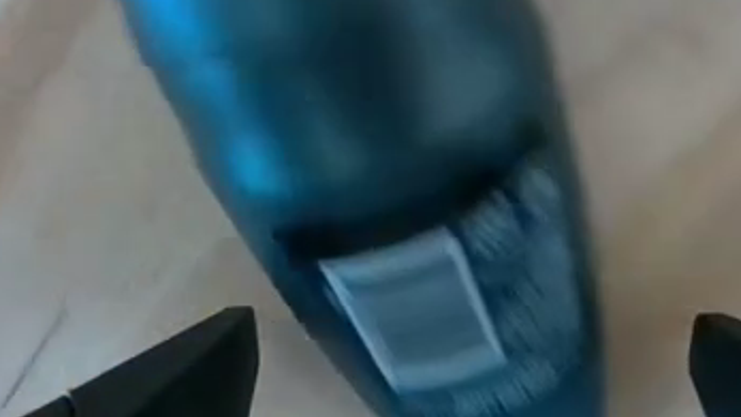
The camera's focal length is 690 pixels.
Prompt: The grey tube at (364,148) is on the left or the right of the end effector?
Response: To grasp the grey tube at (364,148), the jaws have to slide left.

